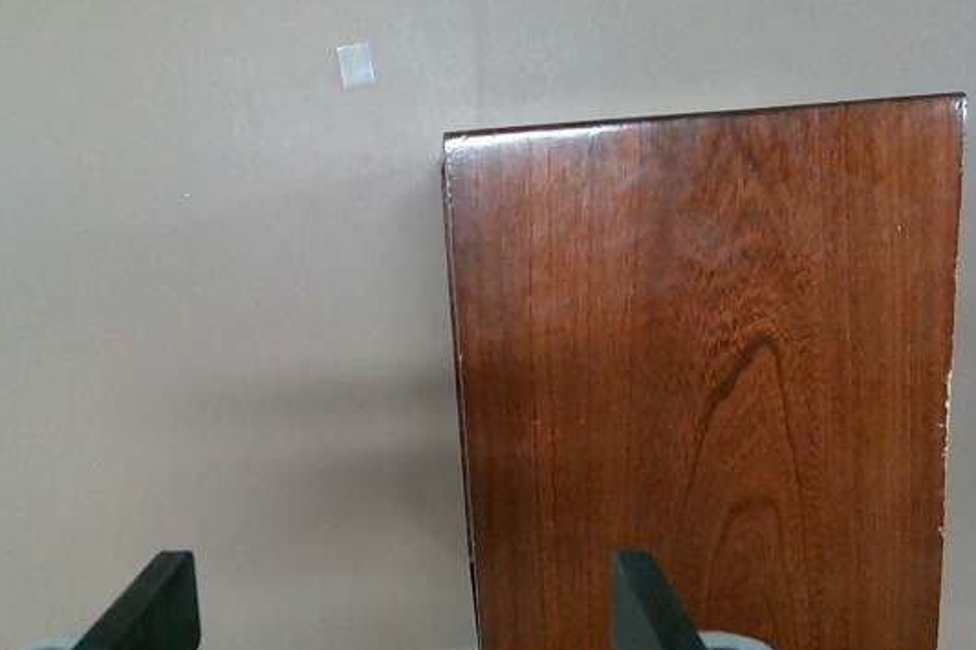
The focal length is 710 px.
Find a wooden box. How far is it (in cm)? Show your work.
Location: (705, 418)
Edge pixels: (460, 438), (948, 402)
Span in pixels = √((948 − 460)² + (438 − 402)²) = 489 px
Real span ≈ 25.5 cm
Distance from the camera = focal length × real span / span in pixels = 710 × 25.5 / 489 = 37.0 cm
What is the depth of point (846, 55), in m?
0.534
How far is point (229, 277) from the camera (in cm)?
56.7
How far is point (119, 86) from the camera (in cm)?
54.1
